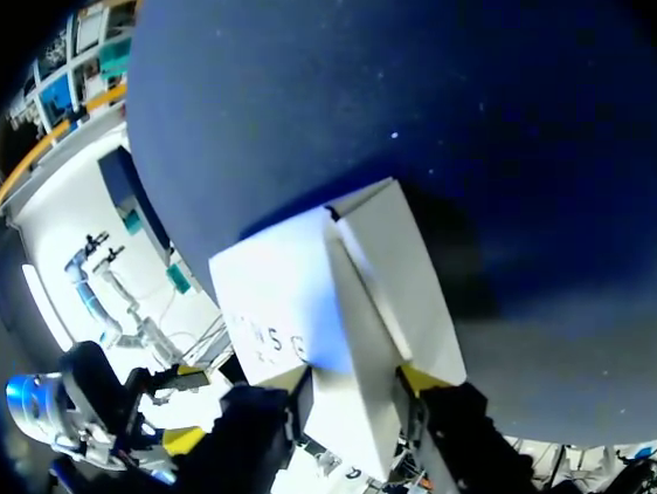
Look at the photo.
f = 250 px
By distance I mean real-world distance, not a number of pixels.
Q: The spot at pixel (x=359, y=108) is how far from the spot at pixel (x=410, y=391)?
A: 11.3 centimetres
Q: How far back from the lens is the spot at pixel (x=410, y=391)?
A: 7.7 centimetres
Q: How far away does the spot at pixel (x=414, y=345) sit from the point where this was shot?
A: 9.6 centimetres
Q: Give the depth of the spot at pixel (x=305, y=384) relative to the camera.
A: 9.0 centimetres
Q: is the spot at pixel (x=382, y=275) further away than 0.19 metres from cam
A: nope
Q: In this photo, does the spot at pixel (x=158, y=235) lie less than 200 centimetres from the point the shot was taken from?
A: yep
